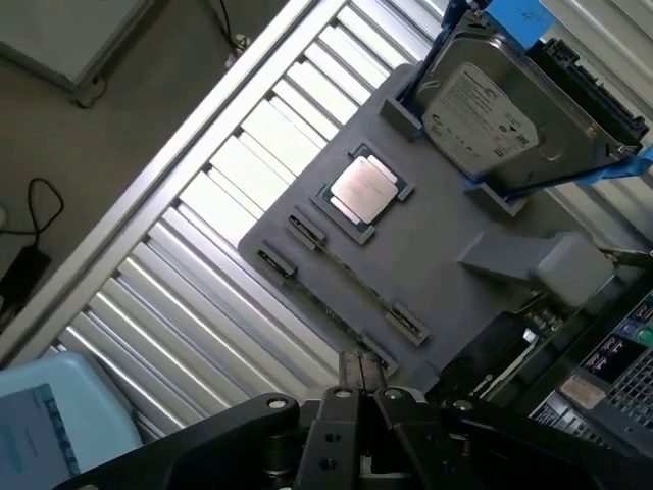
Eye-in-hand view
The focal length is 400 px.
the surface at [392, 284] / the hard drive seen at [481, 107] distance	15 cm
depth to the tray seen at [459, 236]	33 cm
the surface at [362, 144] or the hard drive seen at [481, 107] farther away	the surface at [362, 144]
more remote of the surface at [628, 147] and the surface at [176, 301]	the surface at [176, 301]
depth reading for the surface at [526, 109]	20 cm
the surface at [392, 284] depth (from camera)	33 cm
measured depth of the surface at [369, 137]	33 cm
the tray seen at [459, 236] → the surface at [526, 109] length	14 cm
